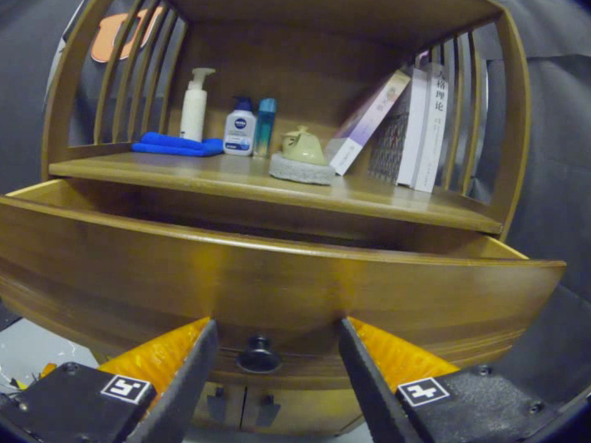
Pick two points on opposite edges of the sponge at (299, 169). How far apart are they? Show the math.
Physical size ≈ 6.7 cm
Edges: (271, 163), (332, 178)
Size in pixels = √((332 − 271)² + (178 − 163)²) = 63 px
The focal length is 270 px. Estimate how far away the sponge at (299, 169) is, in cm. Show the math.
Distance = focal length × physical size / size in pixels = 270 × 6.7 / 63 = 28.7 cm
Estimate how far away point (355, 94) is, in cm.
51.8
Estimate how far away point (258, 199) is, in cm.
22.6
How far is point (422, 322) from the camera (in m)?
0.144
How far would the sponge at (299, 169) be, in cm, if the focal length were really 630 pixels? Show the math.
Distance = focal length × physical size / size in pixels = 630 × 6.7 / 63 = 67.0 cm
